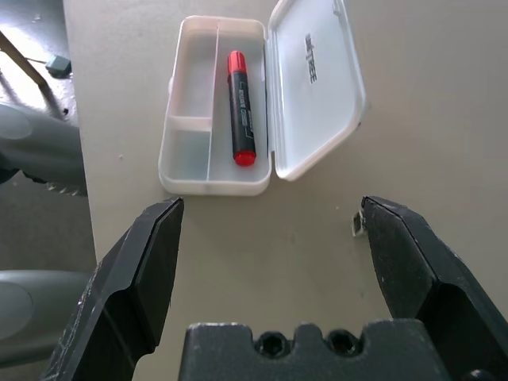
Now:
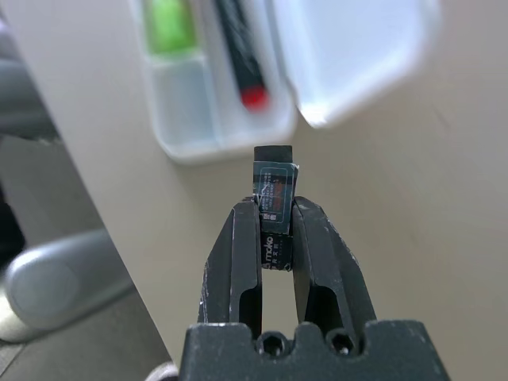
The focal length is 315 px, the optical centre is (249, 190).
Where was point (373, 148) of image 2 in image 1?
[333, 215]
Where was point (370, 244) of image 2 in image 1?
[320, 294]
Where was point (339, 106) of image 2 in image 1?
[304, 165]
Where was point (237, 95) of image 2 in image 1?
[231, 156]
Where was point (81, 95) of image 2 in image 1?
[109, 132]
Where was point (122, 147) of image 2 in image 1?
[128, 174]
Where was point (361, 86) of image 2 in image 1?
[320, 150]
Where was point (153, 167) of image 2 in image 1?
[148, 195]
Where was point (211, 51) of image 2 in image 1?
[218, 123]
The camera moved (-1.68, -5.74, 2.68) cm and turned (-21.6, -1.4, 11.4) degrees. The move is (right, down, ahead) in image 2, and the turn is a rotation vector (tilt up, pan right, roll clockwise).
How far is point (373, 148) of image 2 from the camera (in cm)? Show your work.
In image 1: (333, 215)
Lens distortion: small
Corrected for the turn = (333, 215) rotated by (21.6, 1.4, -11.4) degrees = (337, 74)
Shift in y = 74 − 148 = -74 px
Pixels from centre = 74 − 190 = -116 px
Depth = (focal length × move down − pixels from centre × move ahead) ÷ shift = (315 × (-5.74) − (-116) × 2.68) ÷ (-74) = (-1808.1 − (-310.88)) ÷ (-74) = -1497.22 ÷ (-74) = 20.2 cm
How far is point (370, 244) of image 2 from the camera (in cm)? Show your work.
In image 1: (320, 294)
Lens distortion: small
Corrected for the turn = (320, 294) rotated by (21.6, 1.4, -11.4) degrees = (332, 157)
Shift in y = 157 − 244 = -87 px
Pixels from centre = 157 − 190 = -33 px
Depth = (focal length × move down − pixels from centre × move ahead) ÷ shift = (315 × (-5.74) − (-33) × 2.68) ÷ (-87) = (-1808.1 − (-88.44)) ÷ (-87) = -1719.66 ÷ (-87) = 19.8 cm
